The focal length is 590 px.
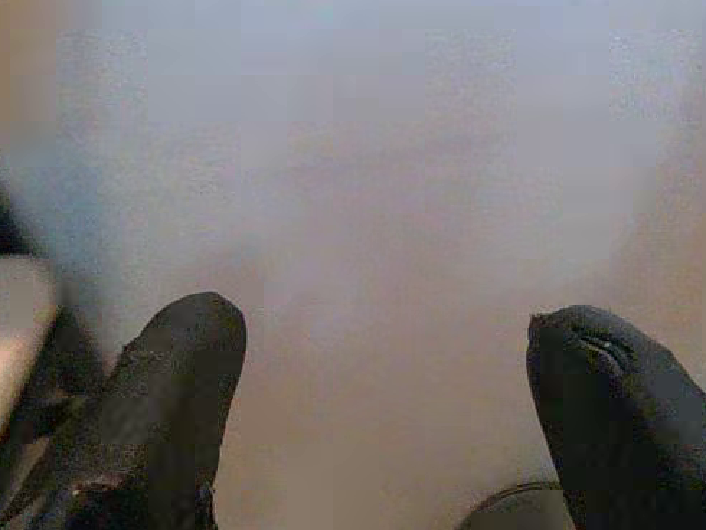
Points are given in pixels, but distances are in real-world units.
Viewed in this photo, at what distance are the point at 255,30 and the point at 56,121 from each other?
129mm

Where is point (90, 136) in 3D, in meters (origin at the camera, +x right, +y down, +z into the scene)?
(-0.157, -0.077, 0.347)

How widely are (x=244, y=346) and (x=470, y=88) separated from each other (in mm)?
300

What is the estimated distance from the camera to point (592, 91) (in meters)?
0.37

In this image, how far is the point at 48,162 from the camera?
35.3 cm

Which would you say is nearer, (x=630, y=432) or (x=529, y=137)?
(x=630, y=432)

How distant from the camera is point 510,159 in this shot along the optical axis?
39.7 centimetres

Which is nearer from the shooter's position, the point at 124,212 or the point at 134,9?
the point at 134,9

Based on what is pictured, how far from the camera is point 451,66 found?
1.151ft

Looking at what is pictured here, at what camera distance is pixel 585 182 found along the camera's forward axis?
41.3cm

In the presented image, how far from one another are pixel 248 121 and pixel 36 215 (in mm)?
152

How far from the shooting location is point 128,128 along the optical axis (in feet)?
1.14

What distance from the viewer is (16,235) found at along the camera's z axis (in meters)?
0.38

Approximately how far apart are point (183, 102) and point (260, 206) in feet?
0.28

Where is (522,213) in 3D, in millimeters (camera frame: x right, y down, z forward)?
(121, -37, 424)

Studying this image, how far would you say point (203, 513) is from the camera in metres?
0.08

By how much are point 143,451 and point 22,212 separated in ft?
1.20

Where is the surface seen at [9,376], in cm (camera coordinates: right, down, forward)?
(-18.2, 5.9, 30.3)

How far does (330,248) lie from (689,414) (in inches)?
14.35

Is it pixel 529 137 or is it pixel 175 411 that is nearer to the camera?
pixel 175 411

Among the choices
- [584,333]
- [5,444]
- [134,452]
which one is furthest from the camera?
[5,444]

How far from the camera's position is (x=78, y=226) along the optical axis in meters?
0.38

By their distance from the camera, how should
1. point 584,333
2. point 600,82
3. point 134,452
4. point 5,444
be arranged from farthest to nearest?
point 600,82, point 5,444, point 584,333, point 134,452
